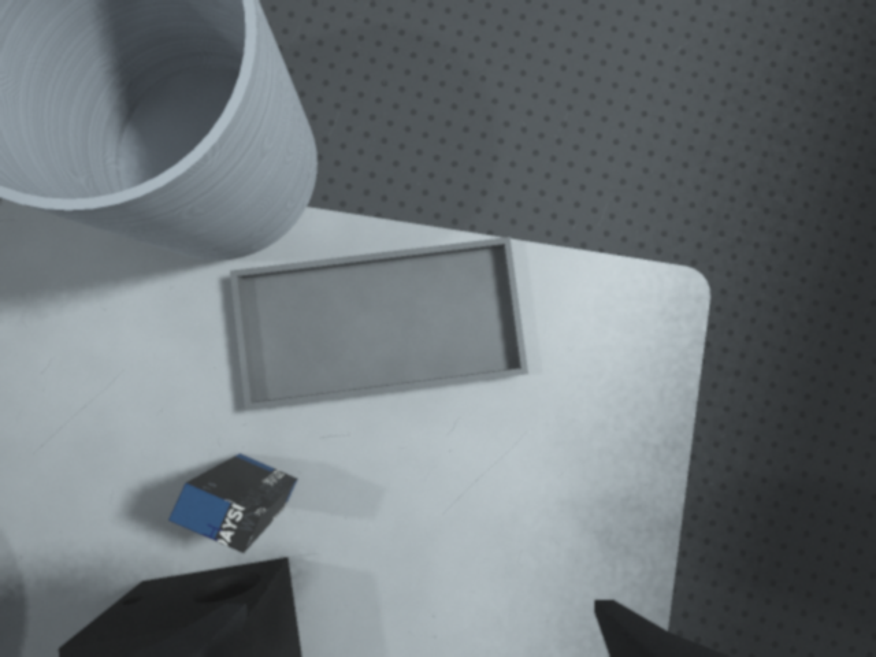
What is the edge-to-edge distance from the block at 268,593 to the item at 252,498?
0.03 m
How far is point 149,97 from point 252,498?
0.25 m
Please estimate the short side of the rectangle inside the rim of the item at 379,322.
0.08 m
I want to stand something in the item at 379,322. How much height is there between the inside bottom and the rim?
0.01 m
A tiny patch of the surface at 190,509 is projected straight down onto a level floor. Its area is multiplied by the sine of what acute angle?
90 degrees
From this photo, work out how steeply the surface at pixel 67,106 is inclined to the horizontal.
88 degrees
